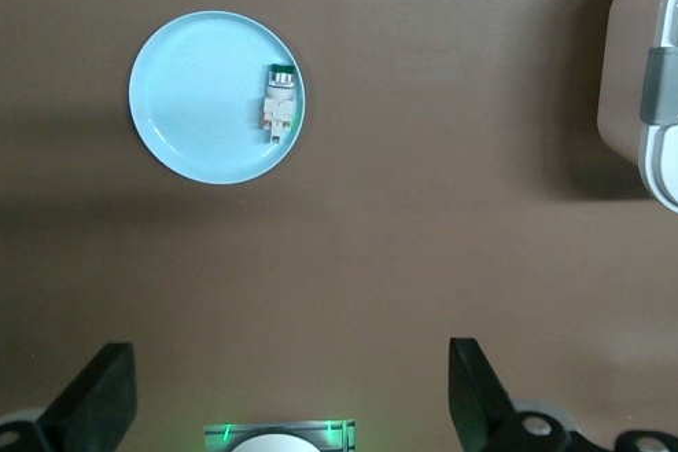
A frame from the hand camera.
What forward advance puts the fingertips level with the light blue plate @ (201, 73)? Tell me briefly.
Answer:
41.5 cm more.
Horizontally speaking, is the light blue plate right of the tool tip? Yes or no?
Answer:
No
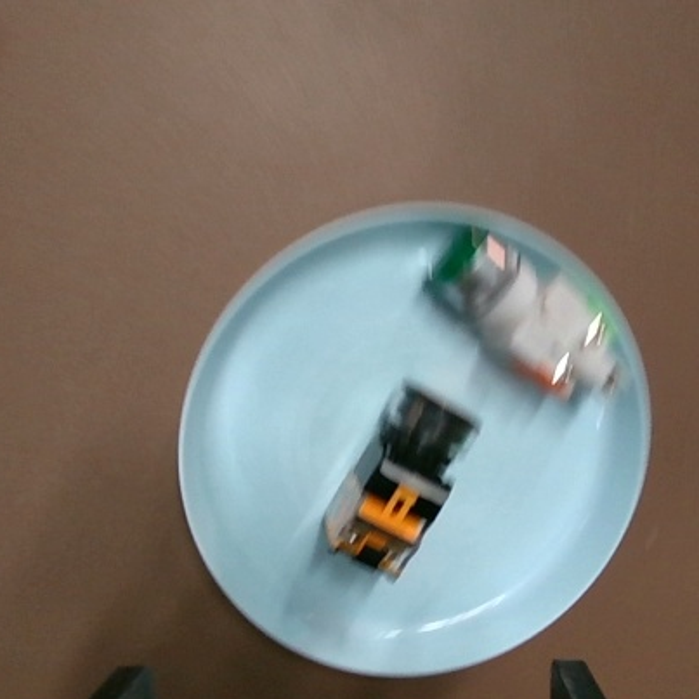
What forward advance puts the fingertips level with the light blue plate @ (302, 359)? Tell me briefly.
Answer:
10.0 cm more.
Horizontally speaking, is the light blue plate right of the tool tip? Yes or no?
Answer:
No
